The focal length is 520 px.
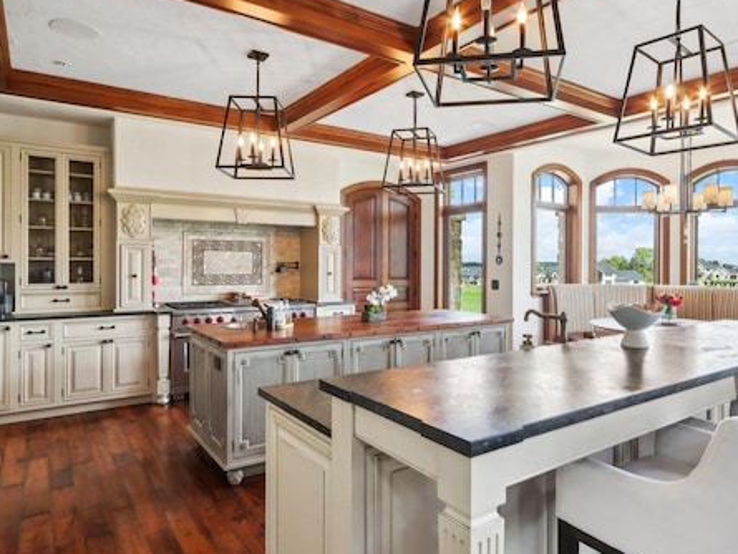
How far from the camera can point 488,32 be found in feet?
5.09

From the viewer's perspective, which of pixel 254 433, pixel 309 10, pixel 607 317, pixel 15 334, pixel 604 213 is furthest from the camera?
pixel 604 213

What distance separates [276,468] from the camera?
212 centimetres

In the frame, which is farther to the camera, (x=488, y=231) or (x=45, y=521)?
(x=488, y=231)

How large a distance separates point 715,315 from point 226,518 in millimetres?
5651

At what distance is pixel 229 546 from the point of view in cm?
273

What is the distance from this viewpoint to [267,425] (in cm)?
220

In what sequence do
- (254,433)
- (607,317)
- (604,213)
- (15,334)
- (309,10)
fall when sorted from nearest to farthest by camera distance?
1. (309,10)
2. (254,433)
3. (15,334)
4. (607,317)
5. (604,213)

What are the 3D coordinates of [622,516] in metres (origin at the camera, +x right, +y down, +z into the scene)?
(0.71, 0.67, 1.42)

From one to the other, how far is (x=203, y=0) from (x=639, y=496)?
2.92 meters

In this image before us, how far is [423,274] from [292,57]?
14.2 feet

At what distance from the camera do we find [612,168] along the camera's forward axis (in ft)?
23.4

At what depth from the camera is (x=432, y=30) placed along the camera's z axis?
3.15 meters

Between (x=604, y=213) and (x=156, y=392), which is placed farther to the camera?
(x=604, y=213)

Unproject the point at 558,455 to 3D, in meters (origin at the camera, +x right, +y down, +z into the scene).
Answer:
(0.50, 0.47, 1.36)

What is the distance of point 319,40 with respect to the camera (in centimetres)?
336

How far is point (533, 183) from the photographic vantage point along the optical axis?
22.0ft

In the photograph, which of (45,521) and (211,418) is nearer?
(45,521)

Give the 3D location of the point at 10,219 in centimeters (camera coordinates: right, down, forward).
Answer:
(-321, -53, 504)

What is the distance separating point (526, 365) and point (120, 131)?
15.4 ft

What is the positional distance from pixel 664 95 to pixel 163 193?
4.56m

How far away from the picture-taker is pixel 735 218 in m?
6.32

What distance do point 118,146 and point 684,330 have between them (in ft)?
16.5
